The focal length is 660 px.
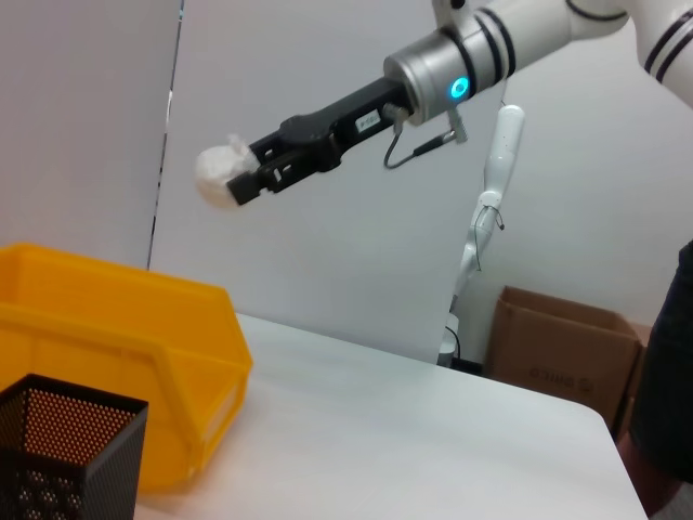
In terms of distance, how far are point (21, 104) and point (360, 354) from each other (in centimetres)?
45.2

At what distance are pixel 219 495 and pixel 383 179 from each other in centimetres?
45.0

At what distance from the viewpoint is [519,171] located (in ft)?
9.149

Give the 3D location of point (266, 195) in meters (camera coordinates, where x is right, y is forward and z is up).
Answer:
(-0.092, 0.836, 0.086)

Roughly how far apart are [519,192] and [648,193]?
51.3 centimetres

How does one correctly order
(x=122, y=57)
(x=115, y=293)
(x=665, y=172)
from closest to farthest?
(x=115, y=293) < (x=122, y=57) < (x=665, y=172)

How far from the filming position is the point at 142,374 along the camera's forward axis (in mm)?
429

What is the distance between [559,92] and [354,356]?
2226mm

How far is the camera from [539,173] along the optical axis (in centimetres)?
277.9

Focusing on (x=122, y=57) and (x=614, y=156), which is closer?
(x=122, y=57)

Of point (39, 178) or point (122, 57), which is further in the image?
point (122, 57)

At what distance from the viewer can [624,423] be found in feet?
8.312

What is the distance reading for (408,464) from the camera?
0.575m

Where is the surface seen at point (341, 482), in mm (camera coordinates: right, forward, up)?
(2, 526, -174)

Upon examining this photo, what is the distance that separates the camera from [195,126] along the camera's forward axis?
2.733 feet

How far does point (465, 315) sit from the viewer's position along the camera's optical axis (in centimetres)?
296.4

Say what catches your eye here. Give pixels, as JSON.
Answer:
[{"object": "white paper ball", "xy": [219, 171]}]

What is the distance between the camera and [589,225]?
9.208ft
